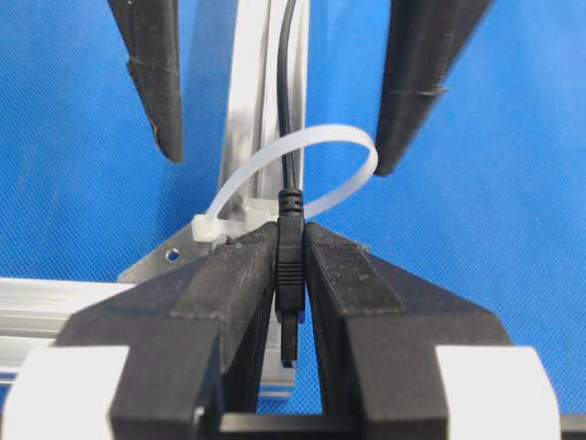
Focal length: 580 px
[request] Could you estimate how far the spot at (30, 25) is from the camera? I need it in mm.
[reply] roughly 263 mm
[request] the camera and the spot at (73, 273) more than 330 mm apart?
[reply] no
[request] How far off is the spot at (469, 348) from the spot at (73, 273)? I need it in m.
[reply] roughly 0.170 m
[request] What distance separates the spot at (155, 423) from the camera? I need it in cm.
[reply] roughly 6.0 cm
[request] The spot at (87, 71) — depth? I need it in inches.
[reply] roughly 10.0 in
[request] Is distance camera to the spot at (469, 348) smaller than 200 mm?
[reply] yes
